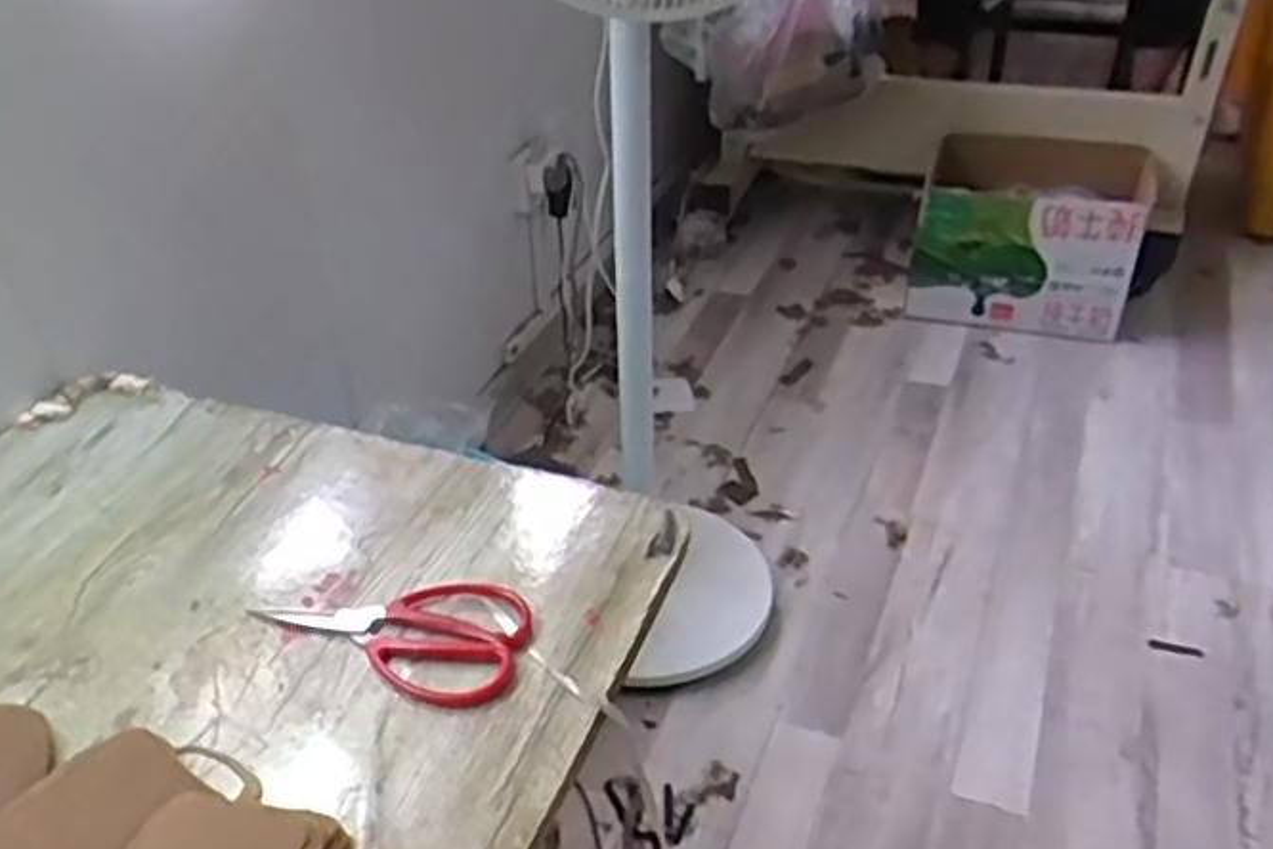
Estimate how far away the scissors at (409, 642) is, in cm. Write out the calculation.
Edges: (269, 623), (514, 591)
True size parallel to the image plane ~ 16.2 cm
Apparent size = sqrt((514 - 269)**2 + (623 - 591)**2) = 247 px
Focal length ~ 1080 px
Distance = focal length * true size / apparent size = 1080 * 16.2 / 247 = 70.8 cm
